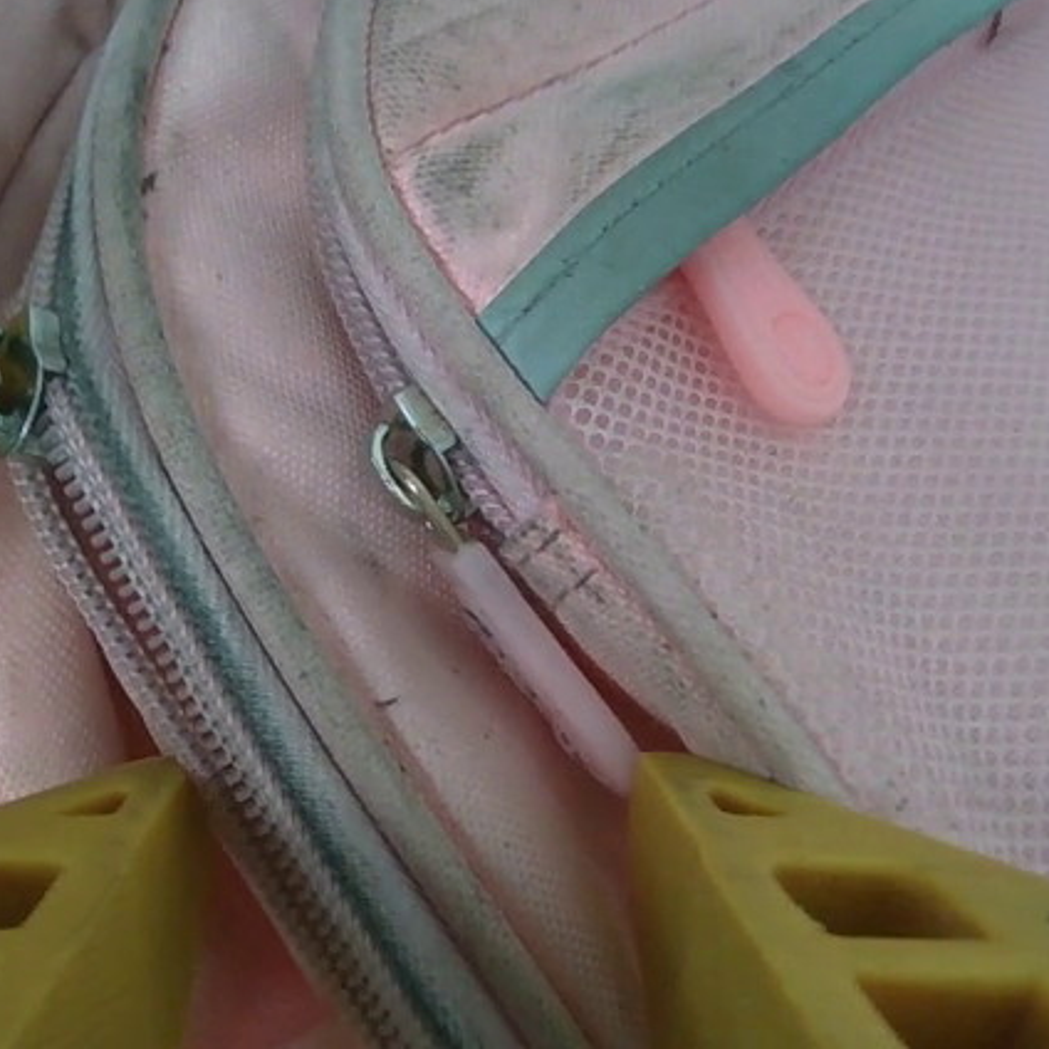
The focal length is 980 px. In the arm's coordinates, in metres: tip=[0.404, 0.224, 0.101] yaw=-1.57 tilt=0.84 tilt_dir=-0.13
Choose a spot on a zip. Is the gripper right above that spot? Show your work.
Zip: pixel (223, 679)
Where the gripper would land: (421, 800)
Error right in the picture ≈ -0.019 m
Error up in the picture ≈ 0.010 m
Picture right, in the arm's axes = (cos(yaw), sin(yaw)) = (cos(-1.57), sin(-1.57)) = (0.001, -1.000)
Picture up, in the arm's axes = (-sin(yaw), cos(yaw)) = (1.000, 0.001)
Move = error right * picture right + error up * picture up = -0.019 * (0.001, -1.000) + 0.010 * (1.000, 0.001) = (0.010, 0.019) m
Goal = tip + move = (0.404, 0.224) + (0.010, 0.019) = (0.414, 0.243) m
Distance to move = sqrt(0.010^2 + 0.019^2) = 0.021 m
Lined up (within 0.02 m)? 0.021 >= 0.02, so no
